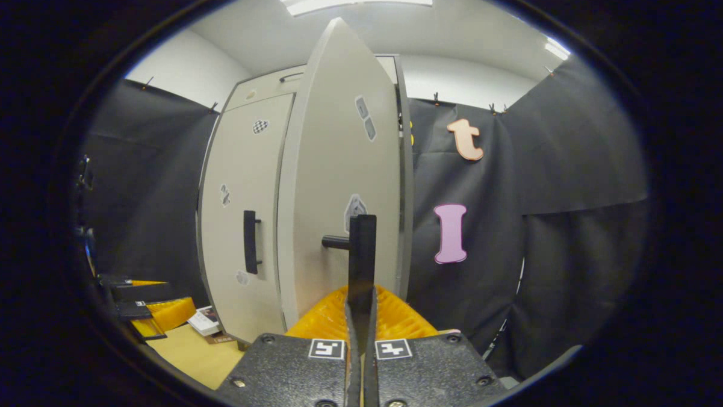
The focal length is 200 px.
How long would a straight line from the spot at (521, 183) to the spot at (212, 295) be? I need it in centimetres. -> My estimate is 141.8 cm.
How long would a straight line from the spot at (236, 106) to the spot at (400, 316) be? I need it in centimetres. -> My estimate is 65.2 cm.
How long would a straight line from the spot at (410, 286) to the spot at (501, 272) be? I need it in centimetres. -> My estimate is 51.4 cm.
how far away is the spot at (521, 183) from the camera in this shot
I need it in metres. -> Close to 0.760 m.
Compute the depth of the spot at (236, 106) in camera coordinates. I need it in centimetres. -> I'd estimate 41.5 cm.
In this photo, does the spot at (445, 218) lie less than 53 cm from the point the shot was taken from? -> no
